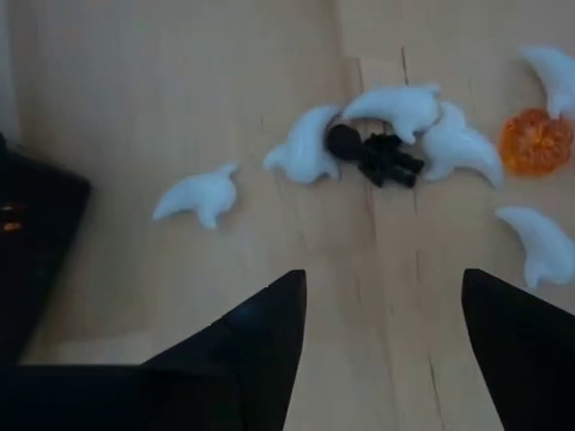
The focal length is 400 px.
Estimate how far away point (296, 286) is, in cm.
9.3
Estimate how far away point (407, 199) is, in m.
0.139
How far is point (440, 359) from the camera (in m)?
0.137
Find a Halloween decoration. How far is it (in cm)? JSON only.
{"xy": [407, 133], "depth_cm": 12.9}
